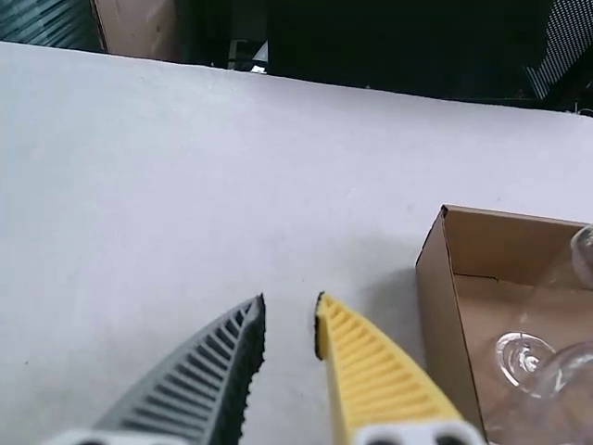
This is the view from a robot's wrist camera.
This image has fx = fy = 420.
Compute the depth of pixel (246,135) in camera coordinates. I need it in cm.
Approximately 35.6cm.
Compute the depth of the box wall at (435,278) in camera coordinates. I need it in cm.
Approximately 22.5cm.
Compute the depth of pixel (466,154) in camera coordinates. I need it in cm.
Approximately 36.0cm.
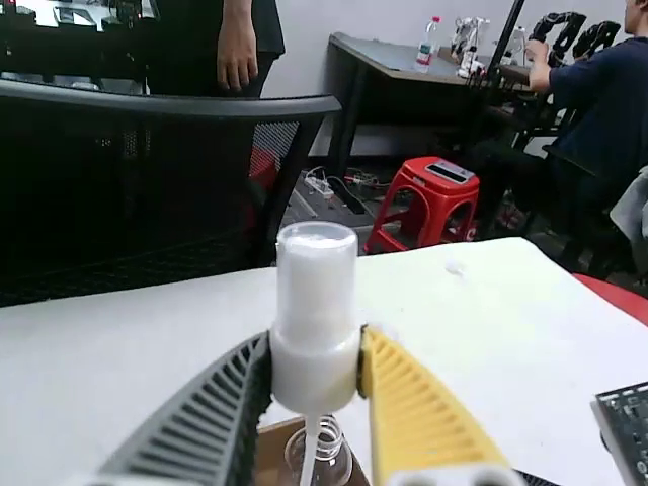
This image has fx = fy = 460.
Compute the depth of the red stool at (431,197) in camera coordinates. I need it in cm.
Approximately 164.8cm.
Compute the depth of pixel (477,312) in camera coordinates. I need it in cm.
Approximately 56.5cm.
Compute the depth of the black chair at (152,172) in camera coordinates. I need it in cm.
Approximately 55.1cm.
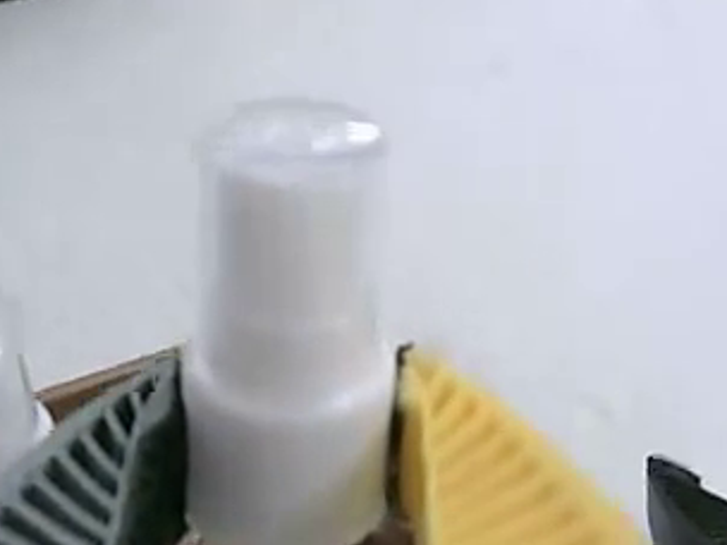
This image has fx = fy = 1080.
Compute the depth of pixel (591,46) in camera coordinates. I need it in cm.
Approximately 48.6cm.
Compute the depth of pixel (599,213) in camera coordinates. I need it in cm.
Approximately 41.5cm.
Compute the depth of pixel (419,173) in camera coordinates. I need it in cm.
Approximately 41.3cm.
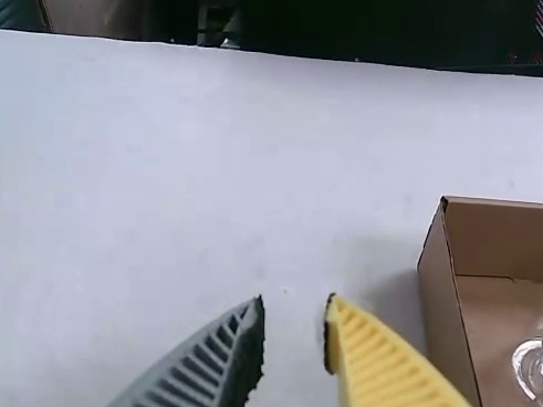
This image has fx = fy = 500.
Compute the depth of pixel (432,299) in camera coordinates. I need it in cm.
Approximately 23.1cm.
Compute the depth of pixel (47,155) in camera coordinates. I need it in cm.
Approximately 33.0cm.
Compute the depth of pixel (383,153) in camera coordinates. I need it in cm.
Approximately 34.4cm.
